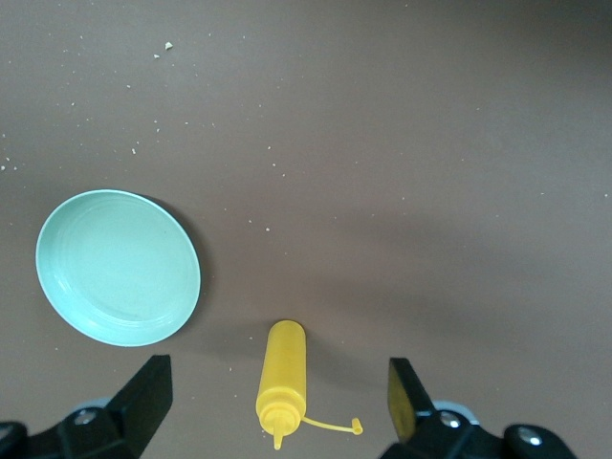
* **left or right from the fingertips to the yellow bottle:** left
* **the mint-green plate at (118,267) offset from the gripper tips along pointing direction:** 297 mm
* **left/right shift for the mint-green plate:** left 224 mm
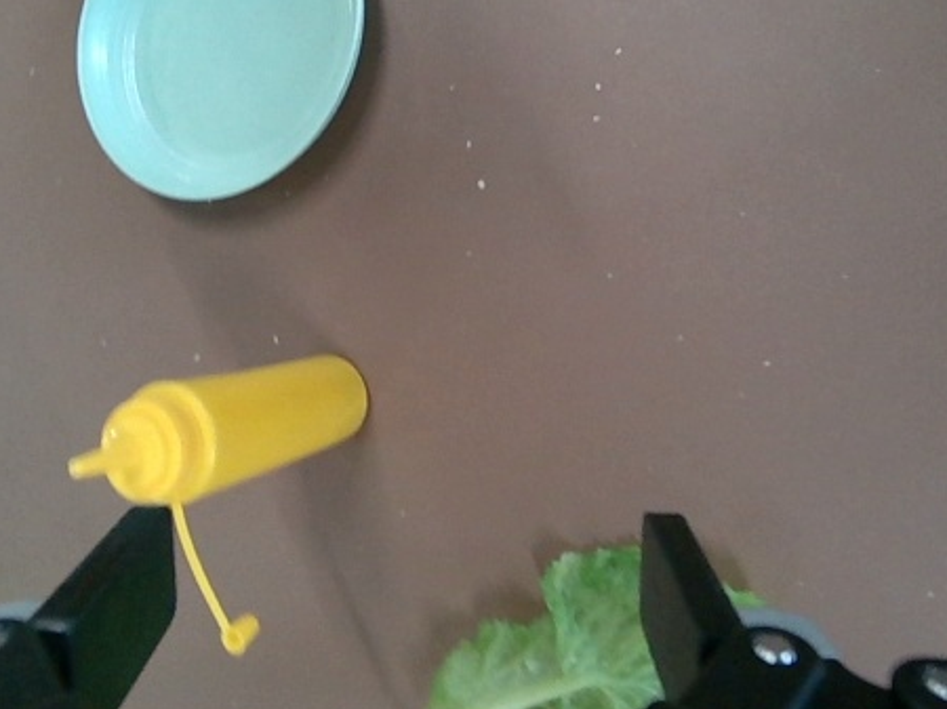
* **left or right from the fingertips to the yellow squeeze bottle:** left
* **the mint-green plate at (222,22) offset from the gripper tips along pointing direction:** 346 mm
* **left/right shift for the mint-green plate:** left 134 mm
